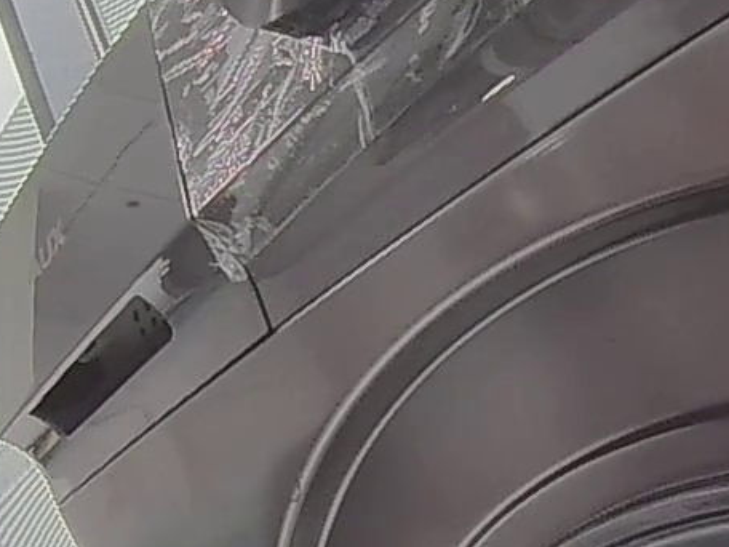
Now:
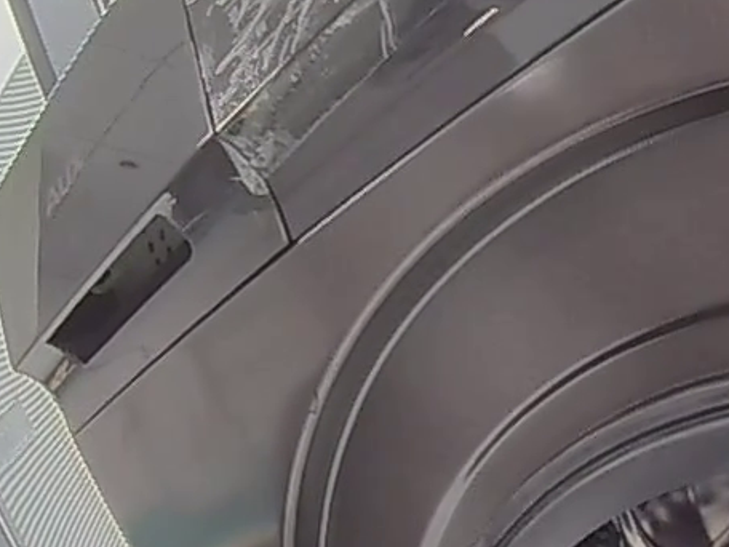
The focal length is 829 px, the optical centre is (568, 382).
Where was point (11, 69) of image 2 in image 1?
[10, 111]
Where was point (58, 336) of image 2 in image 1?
[42, 408]
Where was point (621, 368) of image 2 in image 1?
[607, 467]
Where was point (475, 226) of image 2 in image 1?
[457, 320]
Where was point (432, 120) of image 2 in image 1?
[412, 212]
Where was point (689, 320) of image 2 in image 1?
[678, 421]
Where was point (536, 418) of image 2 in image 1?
[522, 513]
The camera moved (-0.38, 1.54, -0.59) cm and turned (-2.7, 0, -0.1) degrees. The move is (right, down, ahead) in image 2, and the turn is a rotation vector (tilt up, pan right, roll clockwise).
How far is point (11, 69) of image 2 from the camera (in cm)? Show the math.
Match in image 1: (10, 111)
Lens distortion: too large to triangulate
Depth ~ 145.5 cm
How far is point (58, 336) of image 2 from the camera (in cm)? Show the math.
Match in image 1: (42, 408)
Lens distortion: too large to triangulate
Depth ~ 31.9 cm
